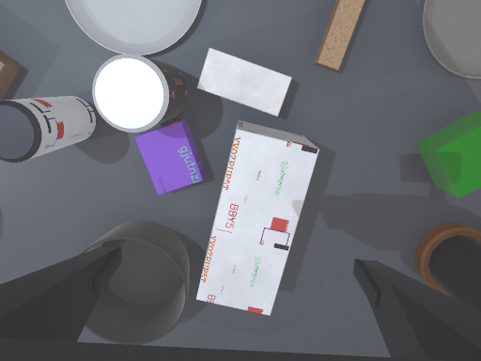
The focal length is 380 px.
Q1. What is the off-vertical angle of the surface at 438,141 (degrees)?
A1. 0°

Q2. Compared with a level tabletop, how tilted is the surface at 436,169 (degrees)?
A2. 90°

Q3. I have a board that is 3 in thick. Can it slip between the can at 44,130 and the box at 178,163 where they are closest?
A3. No

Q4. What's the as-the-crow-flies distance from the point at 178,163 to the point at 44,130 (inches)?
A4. 6 in

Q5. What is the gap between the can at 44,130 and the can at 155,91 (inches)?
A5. 2 in

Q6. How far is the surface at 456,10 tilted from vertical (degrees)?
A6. 90°

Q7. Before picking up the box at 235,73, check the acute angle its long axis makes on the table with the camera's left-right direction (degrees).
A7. 19°

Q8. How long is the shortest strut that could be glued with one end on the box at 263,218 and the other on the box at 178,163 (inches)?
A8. 1 in

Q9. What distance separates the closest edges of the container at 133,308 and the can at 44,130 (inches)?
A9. 4 in

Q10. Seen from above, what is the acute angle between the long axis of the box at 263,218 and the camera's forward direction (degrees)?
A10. 13°

